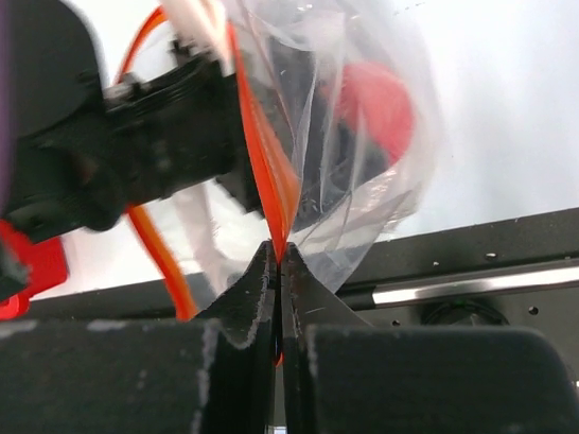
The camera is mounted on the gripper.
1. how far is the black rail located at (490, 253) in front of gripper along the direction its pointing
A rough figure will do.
about 9 centimeters
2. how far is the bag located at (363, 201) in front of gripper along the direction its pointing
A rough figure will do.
about 14 centimeters
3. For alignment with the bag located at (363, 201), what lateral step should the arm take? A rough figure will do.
right by 7 centimeters
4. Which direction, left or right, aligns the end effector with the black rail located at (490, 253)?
right
